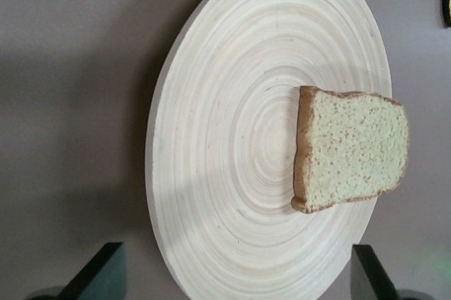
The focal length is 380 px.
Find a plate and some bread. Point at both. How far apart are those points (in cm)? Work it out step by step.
Plate: pixel (286, 24), depth ≈ 31.9 cm
Bread: pixel (352, 133), depth ≈ 38.0 cm
Gap in the image plane ≈ 11.6 cm
Depth gap = 38.0 - 31.9 = 6.1 cm
Total distance = √(gap in the image plane² + depth gap²) = √(11.6² + 6.1²) = 13.1 cm
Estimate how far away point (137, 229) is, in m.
0.273
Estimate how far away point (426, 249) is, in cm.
69.6
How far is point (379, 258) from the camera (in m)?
0.559
